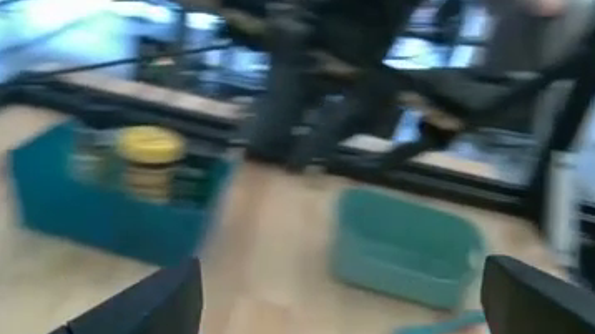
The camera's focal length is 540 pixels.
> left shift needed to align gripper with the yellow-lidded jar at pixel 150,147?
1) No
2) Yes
2
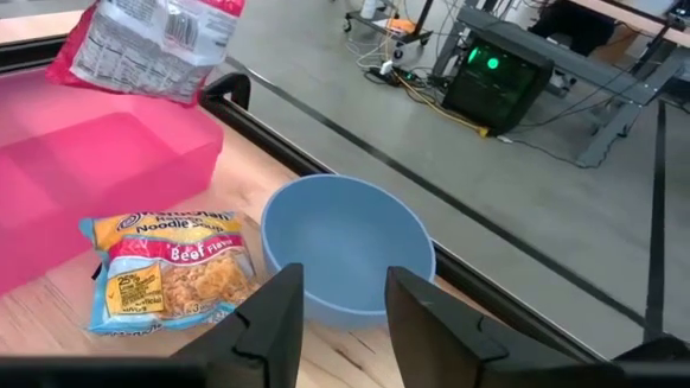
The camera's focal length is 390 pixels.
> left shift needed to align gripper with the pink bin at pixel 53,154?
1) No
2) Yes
2
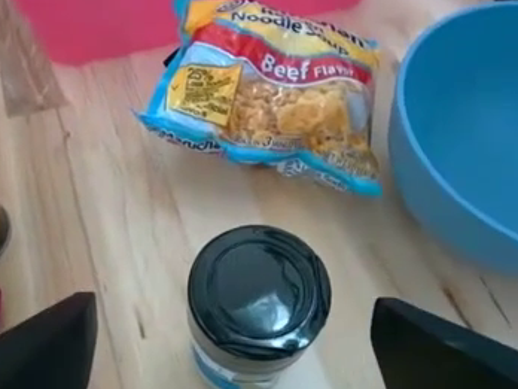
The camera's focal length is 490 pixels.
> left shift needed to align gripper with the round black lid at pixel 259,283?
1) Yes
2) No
2
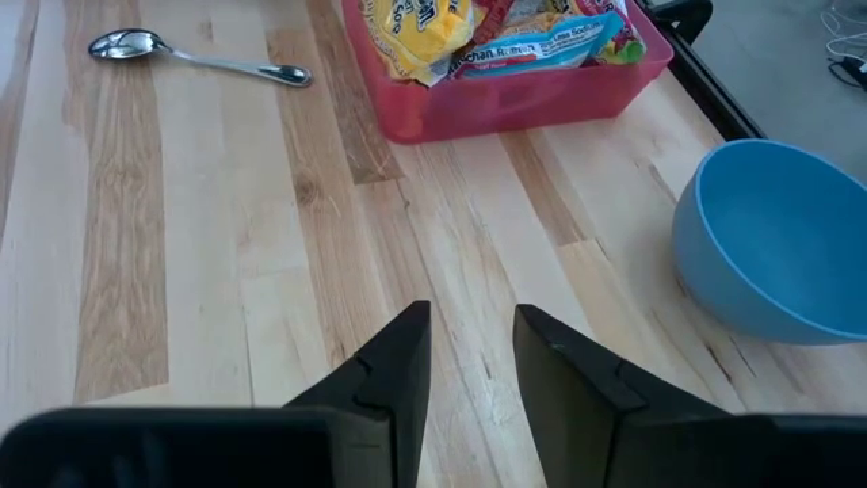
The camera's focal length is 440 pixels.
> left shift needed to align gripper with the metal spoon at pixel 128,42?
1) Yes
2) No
1
